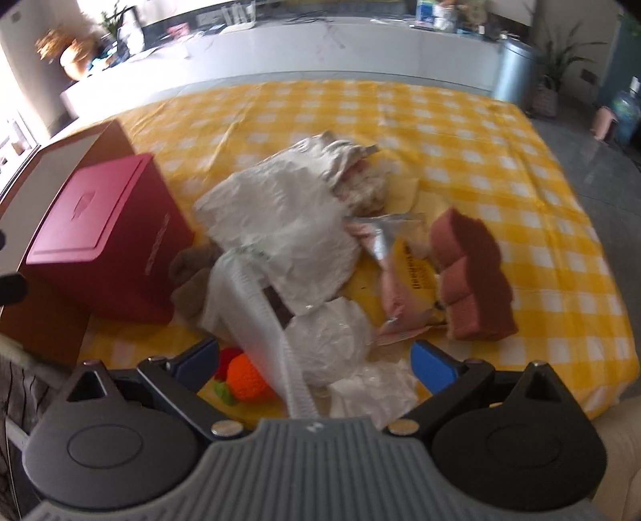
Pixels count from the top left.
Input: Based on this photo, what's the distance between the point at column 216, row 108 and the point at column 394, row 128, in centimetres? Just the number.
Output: 31.3
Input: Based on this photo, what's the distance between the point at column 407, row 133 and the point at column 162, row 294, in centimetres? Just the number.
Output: 37.5
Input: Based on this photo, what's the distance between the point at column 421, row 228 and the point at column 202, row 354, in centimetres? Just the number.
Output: 22.0
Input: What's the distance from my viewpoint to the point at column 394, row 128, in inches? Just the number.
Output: 15.5
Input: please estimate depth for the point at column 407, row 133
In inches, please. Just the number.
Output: 15.2
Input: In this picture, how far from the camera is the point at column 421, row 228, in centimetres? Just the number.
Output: 26.3
